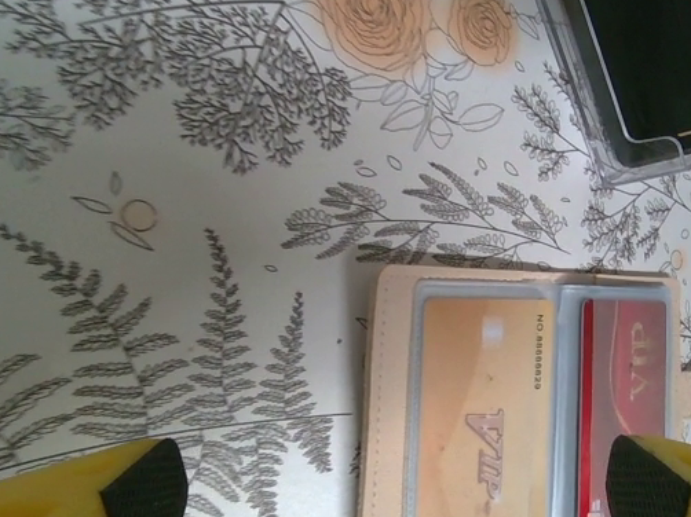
Prompt: What is the direct line distance between point 604,134 and point 340,448?
(A) 10.1 cm (B) 15.5 cm (C) 6.6 cm
Response: (B) 15.5 cm

Prompt: Let me know the depth of point 565,249.
(A) 19.3 cm (B) 41.3 cm
Response: (A) 19.3 cm

Prompt: Find the distance between point 106,259 and the camera.
(A) 25.1 cm (B) 12.2 cm
Response: (B) 12.2 cm

Prompt: Depth to point 509,62, please.
(A) 18.2 cm (B) 38.6 cm
Response: (A) 18.2 cm

Prompt: is point 340,448 further away than 20 cm from cam
(A) No (B) Yes
Response: (A) No

Prompt: depth from camera for point 10,492
(A) 12.0 cm (B) 4.6 cm (C) 2.8 cm (D) 7.4 cm
Response: (D) 7.4 cm

Prompt: which of point 55,244 and point 604,134 does the camera see from farther away
(A) point 604,134 (B) point 55,244
Response: (A) point 604,134

